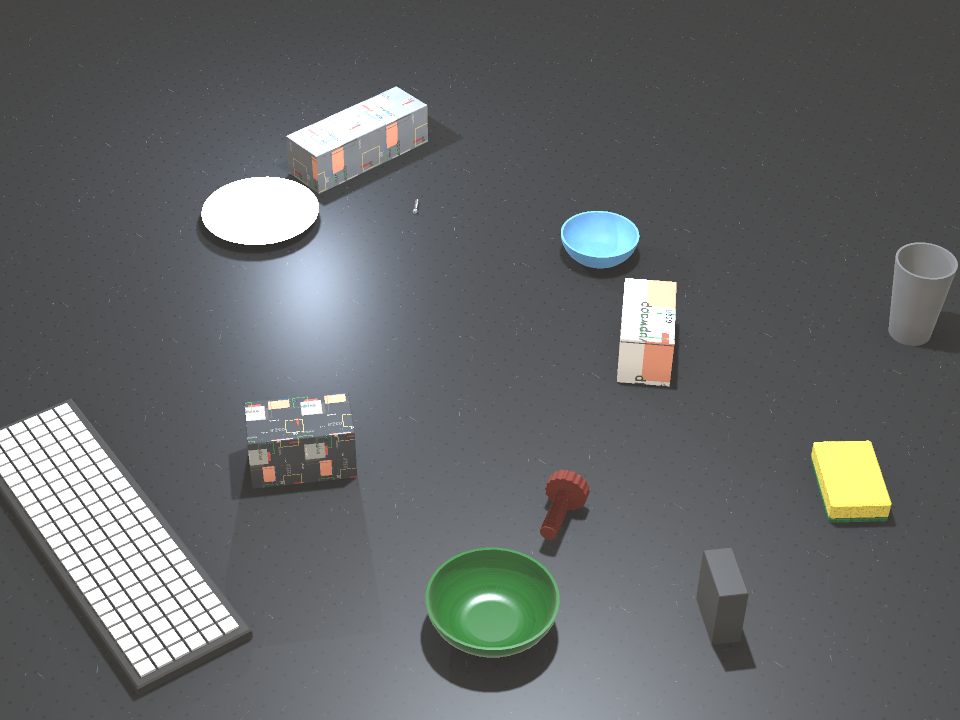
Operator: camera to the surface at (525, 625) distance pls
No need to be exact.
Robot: 5 ft
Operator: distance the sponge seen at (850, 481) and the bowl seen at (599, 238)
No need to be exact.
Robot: 2 ft
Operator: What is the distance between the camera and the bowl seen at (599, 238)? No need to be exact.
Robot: 7 ft
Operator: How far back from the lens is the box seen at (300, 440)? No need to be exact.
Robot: 6 ft
